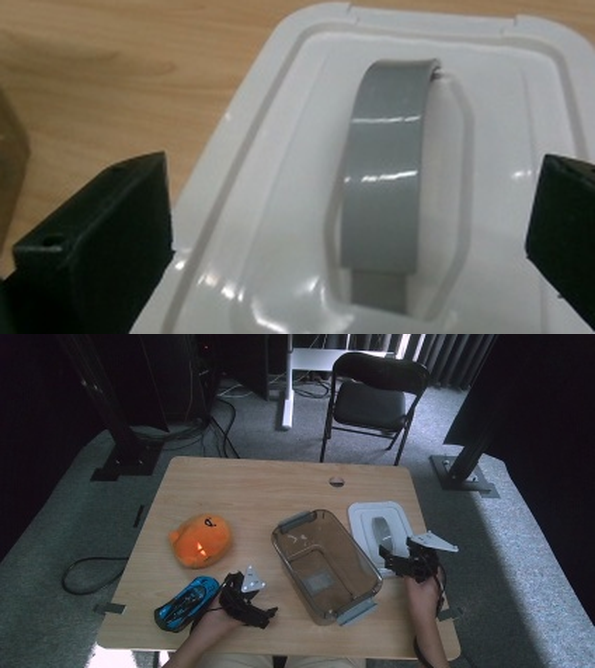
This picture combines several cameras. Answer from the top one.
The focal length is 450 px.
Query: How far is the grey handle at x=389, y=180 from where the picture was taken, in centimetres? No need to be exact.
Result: From the viewpoint of this photo, the grey handle at x=389, y=180 is 14 cm away.
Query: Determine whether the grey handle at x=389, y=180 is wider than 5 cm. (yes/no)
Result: No.
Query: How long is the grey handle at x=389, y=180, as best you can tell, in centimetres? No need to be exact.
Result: Tip to tip, the grey handle at x=389, y=180 measures about 9 cm.
